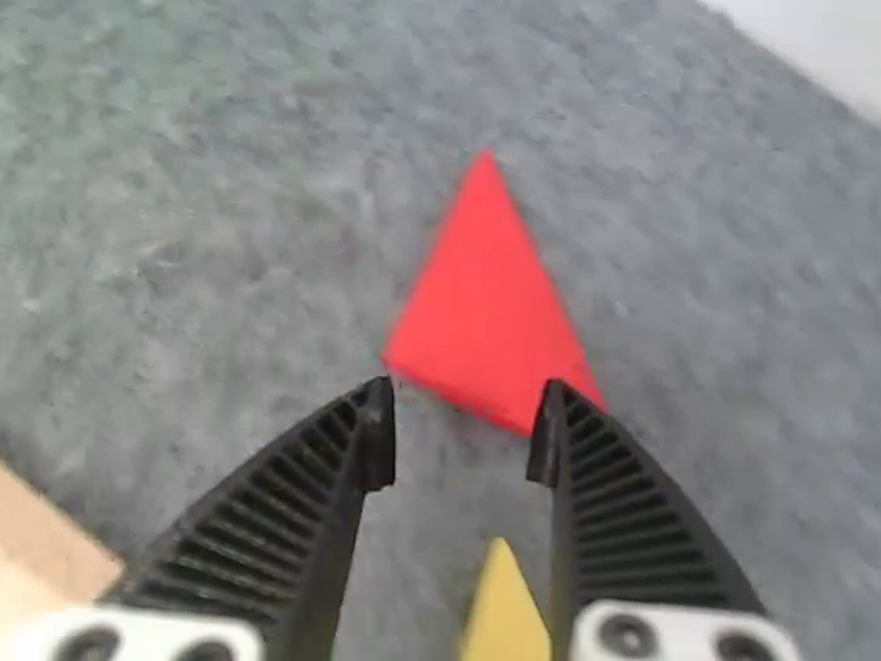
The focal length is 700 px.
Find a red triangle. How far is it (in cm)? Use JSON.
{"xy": [483, 297], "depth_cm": 19.1}
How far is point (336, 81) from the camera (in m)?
0.209
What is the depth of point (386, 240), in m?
0.194
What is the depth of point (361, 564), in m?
0.165
